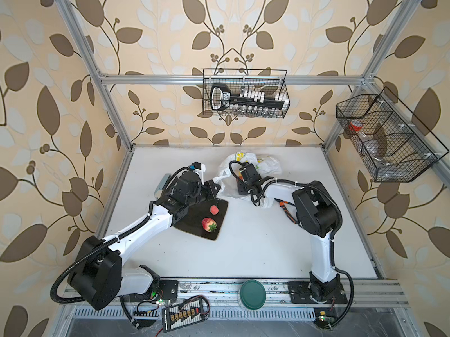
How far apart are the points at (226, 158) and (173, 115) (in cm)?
41.7
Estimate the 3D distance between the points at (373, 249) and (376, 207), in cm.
18.3
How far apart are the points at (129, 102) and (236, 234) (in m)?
0.83
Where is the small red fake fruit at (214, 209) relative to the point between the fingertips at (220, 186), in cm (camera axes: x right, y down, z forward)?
-2.5, 11.3, 10.9
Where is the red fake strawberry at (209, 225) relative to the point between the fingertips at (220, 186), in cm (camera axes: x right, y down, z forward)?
-4.3, 16.4, 4.2
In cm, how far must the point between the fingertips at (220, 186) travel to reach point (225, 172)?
6.9
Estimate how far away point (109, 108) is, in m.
1.04
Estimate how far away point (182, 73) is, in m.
0.94
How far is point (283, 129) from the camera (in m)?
1.18
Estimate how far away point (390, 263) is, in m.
0.80
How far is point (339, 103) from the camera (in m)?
0.86
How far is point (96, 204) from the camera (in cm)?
95.8
